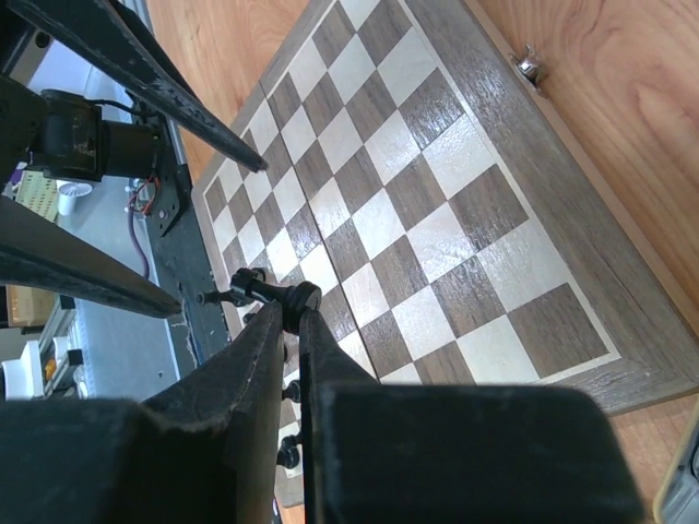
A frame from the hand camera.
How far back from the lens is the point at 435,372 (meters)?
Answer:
0.242
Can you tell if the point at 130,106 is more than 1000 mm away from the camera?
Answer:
Nope.
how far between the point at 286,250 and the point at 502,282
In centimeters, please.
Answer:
16.2
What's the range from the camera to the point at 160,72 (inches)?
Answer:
4.8
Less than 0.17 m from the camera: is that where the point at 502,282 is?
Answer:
Nope.
